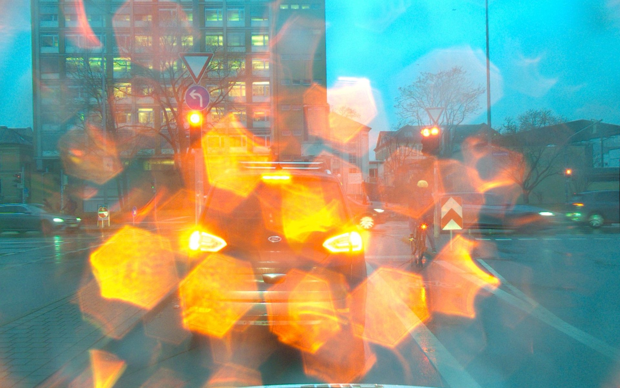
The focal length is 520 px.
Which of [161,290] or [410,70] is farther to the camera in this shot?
[410,70]

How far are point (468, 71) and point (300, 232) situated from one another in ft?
39.4

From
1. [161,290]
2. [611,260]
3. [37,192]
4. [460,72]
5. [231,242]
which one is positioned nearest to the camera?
[231,242]

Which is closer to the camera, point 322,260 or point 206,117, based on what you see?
point 322,260

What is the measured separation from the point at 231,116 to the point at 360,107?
184 inches

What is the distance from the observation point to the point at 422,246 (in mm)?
12529

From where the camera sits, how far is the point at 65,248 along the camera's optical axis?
89.9ft

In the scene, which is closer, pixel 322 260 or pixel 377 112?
pixel 322 260

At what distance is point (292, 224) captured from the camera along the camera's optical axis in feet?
15.6

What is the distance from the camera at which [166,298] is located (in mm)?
6976

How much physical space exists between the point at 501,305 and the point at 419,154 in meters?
3.80

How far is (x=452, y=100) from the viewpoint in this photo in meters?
15.4

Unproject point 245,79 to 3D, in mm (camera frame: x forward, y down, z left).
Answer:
(12726, -2593, 1700)

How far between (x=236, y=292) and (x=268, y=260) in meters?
0.39

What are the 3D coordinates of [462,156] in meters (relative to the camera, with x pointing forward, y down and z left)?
(15.43, -0.97, -4.38)

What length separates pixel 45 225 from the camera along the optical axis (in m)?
25.0

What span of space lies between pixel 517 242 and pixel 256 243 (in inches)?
354

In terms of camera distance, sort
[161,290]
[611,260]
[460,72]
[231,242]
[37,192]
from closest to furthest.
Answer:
[231,242]
[161,290]
[611,260]
[460,72]
[37,192]

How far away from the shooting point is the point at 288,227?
15.6ft

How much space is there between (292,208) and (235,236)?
1.85ft

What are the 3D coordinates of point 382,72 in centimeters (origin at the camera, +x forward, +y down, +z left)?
(1555, -335, -202)

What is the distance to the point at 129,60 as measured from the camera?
12.0 m

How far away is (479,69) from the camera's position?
1509 centimetres
